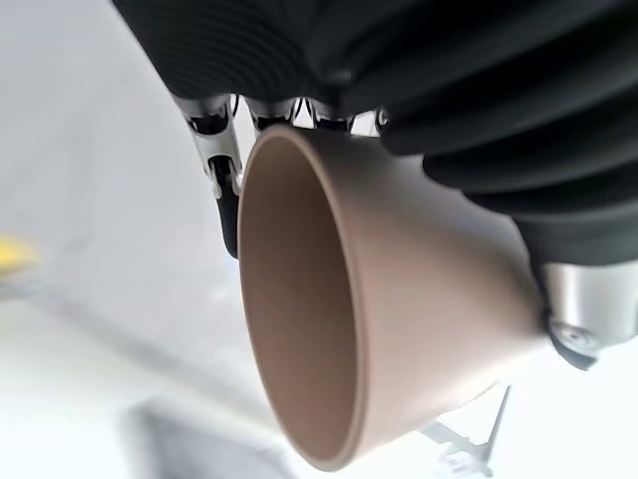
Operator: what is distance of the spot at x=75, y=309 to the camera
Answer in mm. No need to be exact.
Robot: 595
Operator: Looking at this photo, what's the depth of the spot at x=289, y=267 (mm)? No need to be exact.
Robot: 144
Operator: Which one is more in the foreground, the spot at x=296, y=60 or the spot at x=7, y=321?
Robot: spot at x=296, y=60
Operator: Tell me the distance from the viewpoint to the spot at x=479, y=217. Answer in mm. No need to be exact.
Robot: 82
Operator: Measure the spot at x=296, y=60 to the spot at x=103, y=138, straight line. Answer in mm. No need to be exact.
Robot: 771
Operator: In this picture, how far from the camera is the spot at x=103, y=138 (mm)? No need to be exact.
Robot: 648
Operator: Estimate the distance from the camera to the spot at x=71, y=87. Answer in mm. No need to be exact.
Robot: 630
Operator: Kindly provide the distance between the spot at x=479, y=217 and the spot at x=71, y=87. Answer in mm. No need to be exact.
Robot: 847
